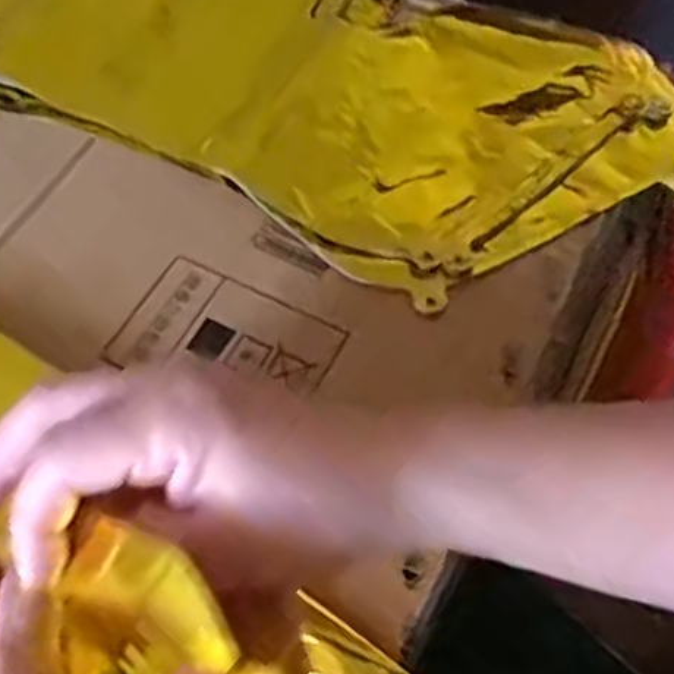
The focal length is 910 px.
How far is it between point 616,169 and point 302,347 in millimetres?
193

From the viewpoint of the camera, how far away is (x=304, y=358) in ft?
1.309

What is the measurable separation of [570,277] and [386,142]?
0.119 meters

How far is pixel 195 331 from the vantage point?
402mm

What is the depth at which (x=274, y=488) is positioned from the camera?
0.250 metres

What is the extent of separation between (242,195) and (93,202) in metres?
0.074

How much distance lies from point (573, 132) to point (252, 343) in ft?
0.679

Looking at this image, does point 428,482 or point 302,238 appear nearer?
point 428,482

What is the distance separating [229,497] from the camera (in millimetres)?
248

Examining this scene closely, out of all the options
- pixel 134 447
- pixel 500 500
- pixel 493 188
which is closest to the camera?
pixel 134 447

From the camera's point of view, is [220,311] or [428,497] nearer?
[428,497]

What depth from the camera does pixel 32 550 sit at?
0.251 meters

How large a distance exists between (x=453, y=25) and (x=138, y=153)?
19.5 cm

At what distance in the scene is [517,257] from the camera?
17.17 inches

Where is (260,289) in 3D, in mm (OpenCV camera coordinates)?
(-35, -22, 417)

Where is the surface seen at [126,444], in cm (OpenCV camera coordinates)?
(-5.7, 2.9, 24.5)

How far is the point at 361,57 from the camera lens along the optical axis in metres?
0.504

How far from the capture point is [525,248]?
43.8cm

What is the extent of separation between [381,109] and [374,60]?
0.035 m

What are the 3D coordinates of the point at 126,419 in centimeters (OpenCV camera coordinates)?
(-5.7, 2.3, 24.7)

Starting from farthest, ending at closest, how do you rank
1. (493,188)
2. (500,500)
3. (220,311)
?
(493,188)
(220,311)
(500,500)

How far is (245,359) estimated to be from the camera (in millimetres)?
397

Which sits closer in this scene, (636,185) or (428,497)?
(428,497)
